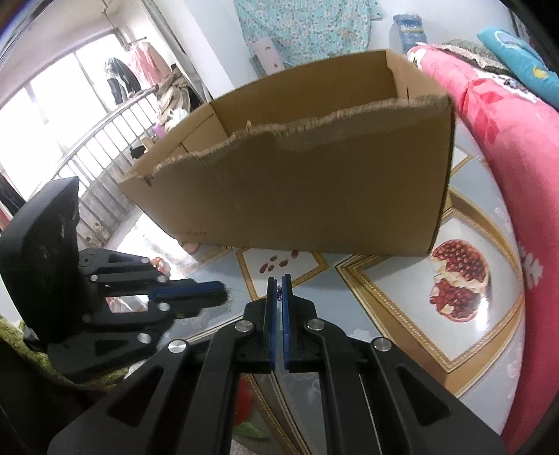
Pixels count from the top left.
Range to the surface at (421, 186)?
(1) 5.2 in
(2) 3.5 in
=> (2)
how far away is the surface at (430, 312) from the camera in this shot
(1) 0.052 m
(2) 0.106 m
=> (2)
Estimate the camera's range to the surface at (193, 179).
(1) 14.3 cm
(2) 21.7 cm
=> (1)
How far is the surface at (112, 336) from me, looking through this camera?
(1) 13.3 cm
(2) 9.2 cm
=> (2)
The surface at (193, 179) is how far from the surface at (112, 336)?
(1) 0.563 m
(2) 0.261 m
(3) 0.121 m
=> (3)
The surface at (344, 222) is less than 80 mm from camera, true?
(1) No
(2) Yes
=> (1)
